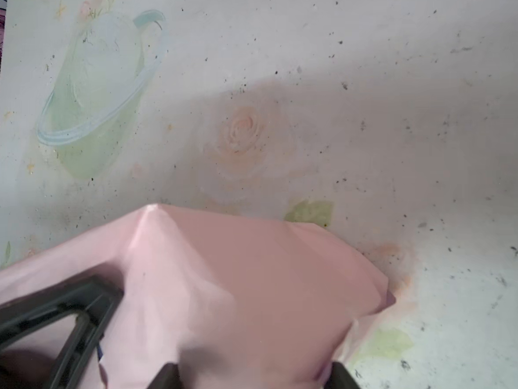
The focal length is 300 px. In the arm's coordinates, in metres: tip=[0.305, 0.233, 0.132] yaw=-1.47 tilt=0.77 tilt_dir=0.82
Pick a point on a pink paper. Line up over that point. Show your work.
Pink paper: pixel (206, 311)
Going straight down, the gripper lands at: (249, 380)
Gap right in the image ≈ -0.009 m
Gap up in the image ≈ 0.021 m
Image right, in the arm's axes = (cos(yaw), sin(yaw)) = (cos(-1.47), sin(-1.47)) = (0.101, -0.995)
Image up, in the arm's axes = (-sin(yaw), cos(yaw)) = (0.995, 0.101)
Move = gap right × image right + gap up × image up = -0.009 × (0.101, -0.995) + 0.021 × (0.995, 0.101) = (0.020, 0.011) m
Goal = tip + move = (0.305, 0.233) + (0.020, 0.011) = (0.325, 0.244) m
Length of the move = √(0.020² + 0.011²) = 0.023 m
Lined up already (within 0.02 m)? 0.023 ≥ 0.02, so no
